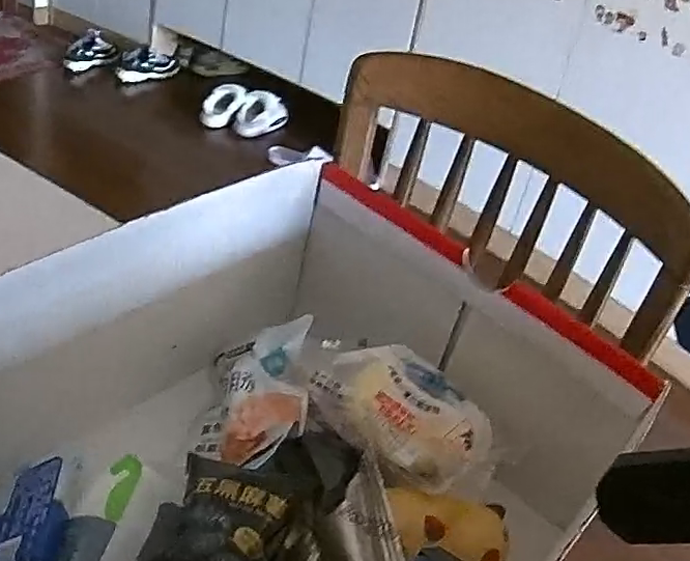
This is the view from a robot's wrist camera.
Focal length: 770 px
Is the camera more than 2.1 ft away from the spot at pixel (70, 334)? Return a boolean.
false
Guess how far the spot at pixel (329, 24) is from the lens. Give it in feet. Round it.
7
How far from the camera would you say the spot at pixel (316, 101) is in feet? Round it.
7
